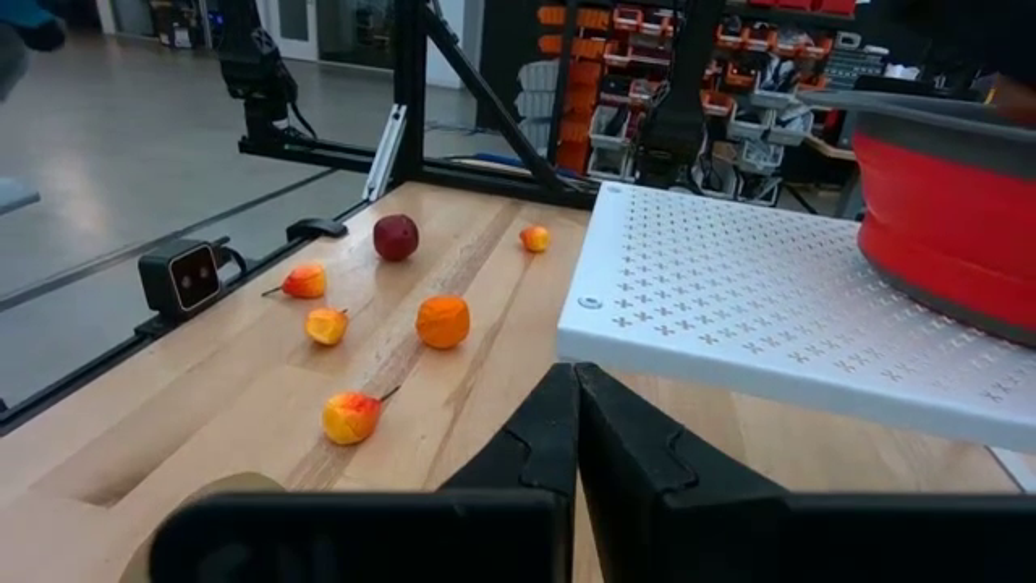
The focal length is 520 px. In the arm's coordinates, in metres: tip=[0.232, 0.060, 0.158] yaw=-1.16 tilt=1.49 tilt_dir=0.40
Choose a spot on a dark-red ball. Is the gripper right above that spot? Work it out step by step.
Dark-red ball: at (397, 237)
Going straight down, the gripper lands: below the image
Gap right in the image ≈ -0.123 m
Gap up in the image ≈ 0.409 m
Image right, in the arm's axes = (cos(yaw), sin(yaw)) = (cos(-1.16), sin(-1.16)) = (0.399, -0.917)
Image up, in the arm's axes = (-sin(yaw), cos(yaw)) = (0.917, 0.399)
Move = gap right × image right + gap up × image up = -0.123 × (0.399, -0.917) + 0.409 × (0.917, 0.399) = (0.326, 0.276) m
Goal = tip + move = (0.232, 0.060) + (0.326, 0.276) = (0.558, 0.336) m
Distance to move = √(0.326² + 0.276²) = 0.427 m
Lined up (within 0.02 m)? 0.427 ≥ 0.02, so no
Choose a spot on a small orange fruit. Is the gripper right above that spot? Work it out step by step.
Small orange fruit: at (444, 318)
Going straight down, the gripper lands: below the image
Gap right in the image ≈ -0.056 m
Gap up in the image ≈ 0.258 m
Image right, in the arm's axes = (cos(yaw), sin(yaw)) = (cos(-1.16), sin(-1.16)) = (0.399, -0.917)
Image up, in the arm's axes = (-sin(yaw), cos(yaw)) = (0.917, 0.399)
Move = gap right × image right + gap up × image up = -0.056 × (0.399, -0.917) + 0.258 × (0.917, 0.399) = (0.214, 0.154) m
Goal = tip + move = (0.232, 0.060) + (0.214, 0.154) = (0.446, 0.214) m
Distance to move = √(0.214² + 0.154²) = 0.264 m
Lined up (within 0.02 m)? 0.264 ≥ 0.02, so no
